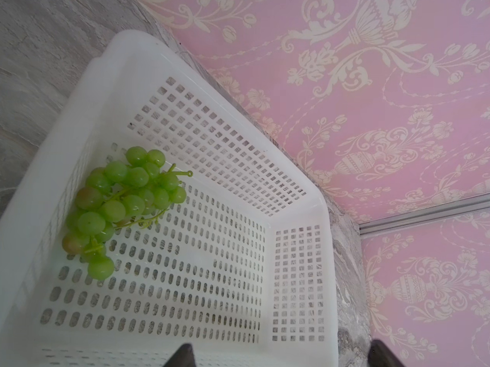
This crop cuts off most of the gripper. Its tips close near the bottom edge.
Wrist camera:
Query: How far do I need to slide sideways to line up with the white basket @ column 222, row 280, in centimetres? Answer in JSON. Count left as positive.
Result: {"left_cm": 8.2}
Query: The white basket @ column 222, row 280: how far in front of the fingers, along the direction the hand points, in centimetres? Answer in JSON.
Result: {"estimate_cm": 21.2}
